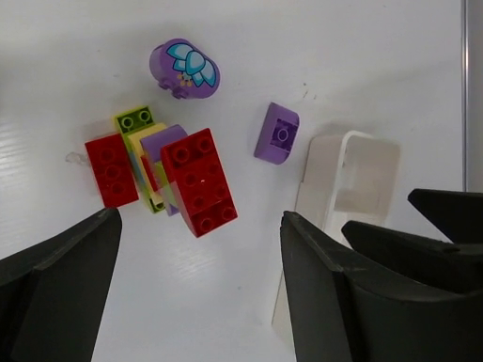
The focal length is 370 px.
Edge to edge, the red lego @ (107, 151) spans 3 cm.
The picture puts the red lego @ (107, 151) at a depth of 32 cm.
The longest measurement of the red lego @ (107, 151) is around 6 cm.
